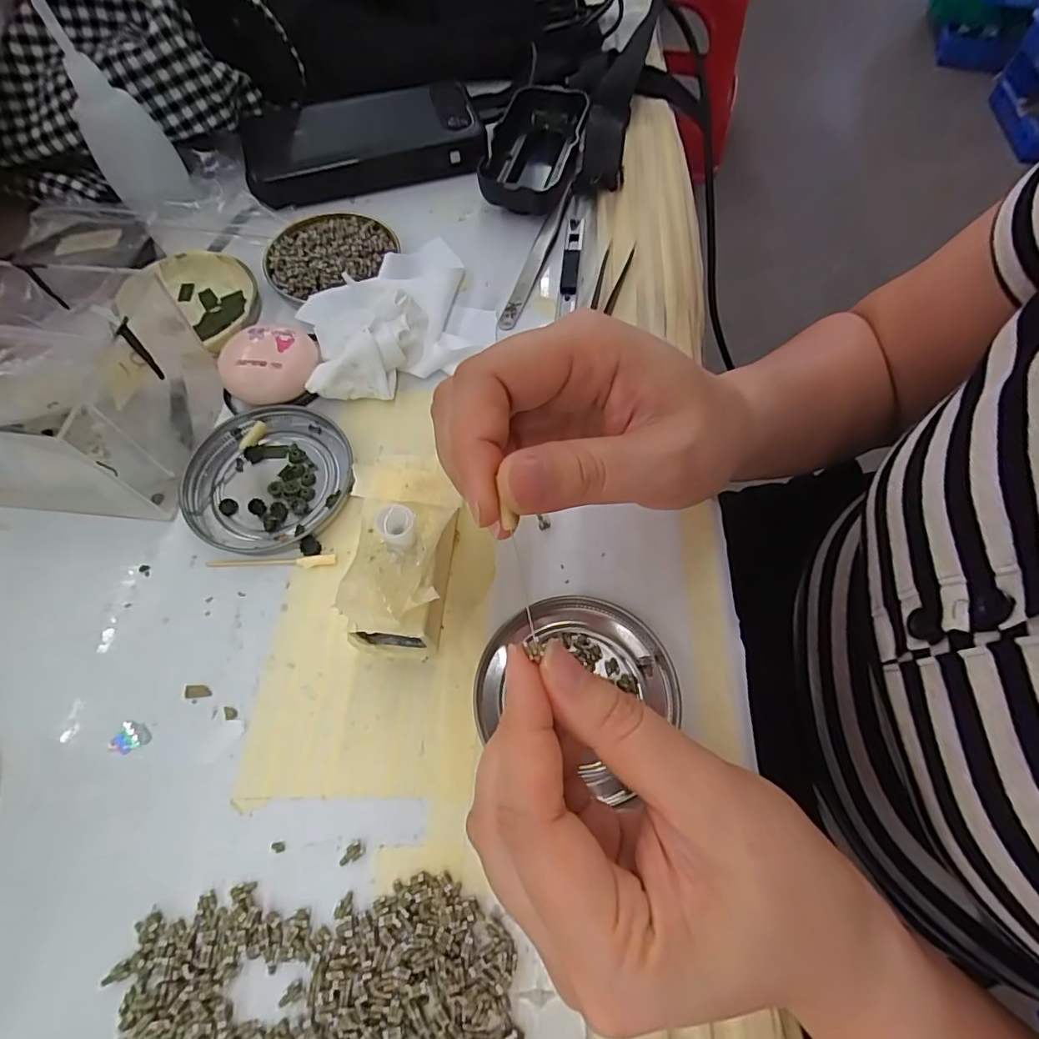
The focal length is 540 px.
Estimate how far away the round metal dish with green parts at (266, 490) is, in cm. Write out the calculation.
Opposite edges: (181, 480), (353, 480)
Actual size ≈ 8.4 cm
Apparent size = 353 - 181 = 172 px
Depth = focal length · actual size / apparent size = 540 · 8.4 / 172 = 26.4 cm
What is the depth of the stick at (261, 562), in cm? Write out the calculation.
Opposite edges: (209, 566), (337, 559)
Actual size ≈ 5.8 cm
Apparent size = √((337 - 209)² + (566 - 559)²) = 128 px
Depth = focal length · actual size / apparent size = 540 · 5.8 / 128 = 24.5 cm
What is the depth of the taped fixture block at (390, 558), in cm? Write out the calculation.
Opposite edges: (412, 458), (382, 652)
Actual size ≈ 8.2 cm
Apparent size = √((412 - 382)² + (652 - 458)²) = 196 px
Depth = focal length · actual size / apparent size = 540 · 8.2 / 196 = 22.6 cm
